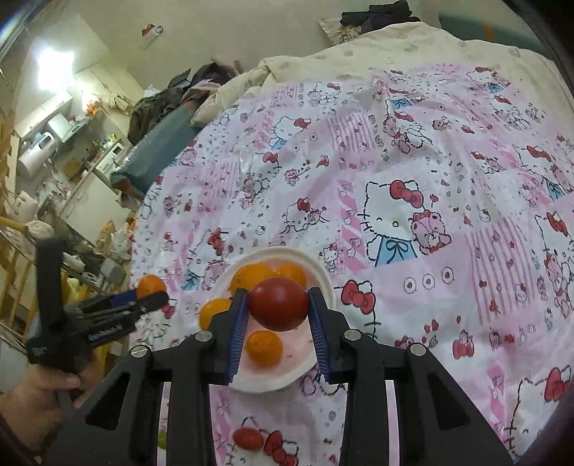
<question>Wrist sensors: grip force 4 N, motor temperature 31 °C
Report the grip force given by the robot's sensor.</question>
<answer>The grip force is 4 N.</answer>
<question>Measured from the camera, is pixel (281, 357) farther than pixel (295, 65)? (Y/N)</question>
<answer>N</answer>
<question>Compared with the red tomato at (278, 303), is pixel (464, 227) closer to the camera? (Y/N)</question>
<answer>N</answer>
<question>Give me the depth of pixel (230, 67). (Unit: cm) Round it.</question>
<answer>95 cm</answer>
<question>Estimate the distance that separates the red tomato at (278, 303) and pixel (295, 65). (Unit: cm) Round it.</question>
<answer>85 cm</answer>
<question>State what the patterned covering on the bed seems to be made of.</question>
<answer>It seems to be made of fabric.</answer>
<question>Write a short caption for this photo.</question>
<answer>Gripper holding a tomato above a fruit plate</answer>
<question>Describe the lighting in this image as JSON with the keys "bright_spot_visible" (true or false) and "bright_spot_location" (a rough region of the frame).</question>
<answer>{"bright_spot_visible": true, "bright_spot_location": "upper left"}</answer>
